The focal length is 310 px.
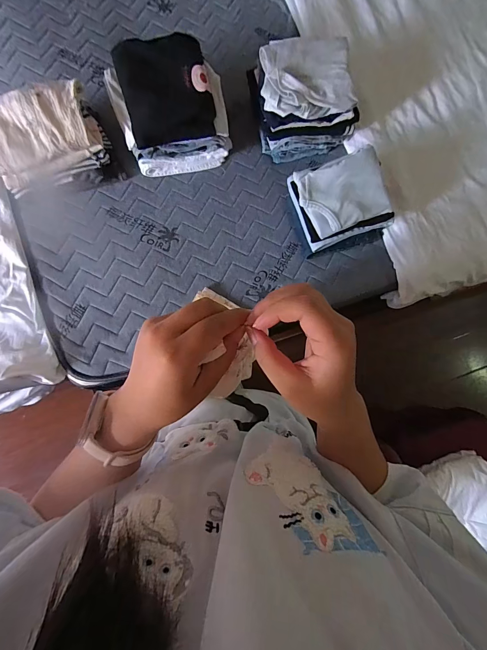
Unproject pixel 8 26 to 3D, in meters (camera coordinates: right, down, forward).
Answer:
(-0.694, -0.882, 0.914)

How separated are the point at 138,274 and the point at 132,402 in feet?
2.15

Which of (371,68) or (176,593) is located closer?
(176,593)

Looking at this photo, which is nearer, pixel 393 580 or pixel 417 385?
pixel 393 580

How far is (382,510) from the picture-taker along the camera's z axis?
0.826 ft

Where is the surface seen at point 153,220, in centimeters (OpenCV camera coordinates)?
(-25.1, -29.0, 86.1)

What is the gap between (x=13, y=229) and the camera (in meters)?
0.84

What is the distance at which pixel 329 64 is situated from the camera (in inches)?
30.94

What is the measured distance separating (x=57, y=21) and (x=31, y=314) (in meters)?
0.90

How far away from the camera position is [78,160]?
29.74 inches

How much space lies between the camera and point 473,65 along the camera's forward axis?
102.2cm

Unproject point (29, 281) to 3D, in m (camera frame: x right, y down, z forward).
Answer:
(-0.574, -0.116, 0.828)

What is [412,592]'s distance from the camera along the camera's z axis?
18.4 centimetres

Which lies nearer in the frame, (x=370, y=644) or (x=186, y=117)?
(x=370, y=644)

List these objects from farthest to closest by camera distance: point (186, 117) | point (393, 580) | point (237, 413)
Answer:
point (186, 117) > point (237, 413) > point (393, 580)

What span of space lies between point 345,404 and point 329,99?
2.772 feet

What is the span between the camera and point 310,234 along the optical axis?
0.80 m

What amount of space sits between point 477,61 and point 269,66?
2.649ft

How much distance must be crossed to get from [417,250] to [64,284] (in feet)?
3.23

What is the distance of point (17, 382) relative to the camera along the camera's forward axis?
74.7cm

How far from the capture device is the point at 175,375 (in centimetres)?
20.3

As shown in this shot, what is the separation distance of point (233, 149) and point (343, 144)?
342 mm

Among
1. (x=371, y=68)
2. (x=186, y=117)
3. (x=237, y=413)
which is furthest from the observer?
(x=371, y=68)
